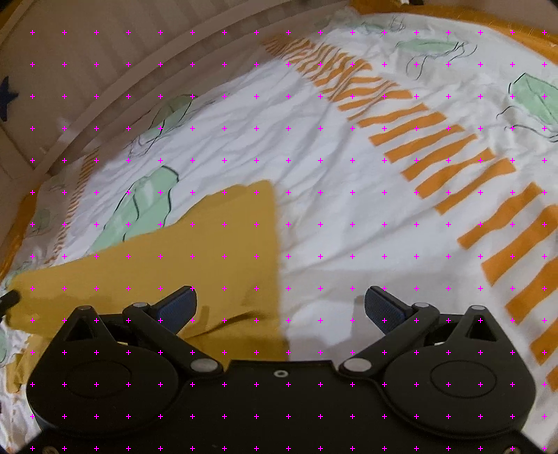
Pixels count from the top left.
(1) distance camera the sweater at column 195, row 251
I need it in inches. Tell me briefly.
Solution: Its depth is about 9.5 inches.
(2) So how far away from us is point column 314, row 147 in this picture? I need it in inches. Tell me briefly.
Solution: The depth is 11.1 inches.
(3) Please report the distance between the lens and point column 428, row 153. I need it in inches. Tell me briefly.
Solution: Roughly 8.1 inches.
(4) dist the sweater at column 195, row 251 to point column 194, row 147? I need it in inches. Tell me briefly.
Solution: It comes to 10.4 inches.
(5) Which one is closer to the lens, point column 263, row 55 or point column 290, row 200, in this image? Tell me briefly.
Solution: Point column 290, row 200 is nearer the lens.
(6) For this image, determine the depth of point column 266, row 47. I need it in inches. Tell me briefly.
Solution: I'd estimate 28.6 inches.
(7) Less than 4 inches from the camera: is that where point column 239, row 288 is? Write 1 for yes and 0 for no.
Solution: 0
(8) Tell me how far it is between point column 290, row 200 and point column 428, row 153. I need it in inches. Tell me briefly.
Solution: The distance is about 5.5 inches.
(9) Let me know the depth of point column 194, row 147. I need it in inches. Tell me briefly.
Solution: 17.0 inches or so.
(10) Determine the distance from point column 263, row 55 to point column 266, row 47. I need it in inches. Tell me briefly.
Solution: Close to 2.7 inches.
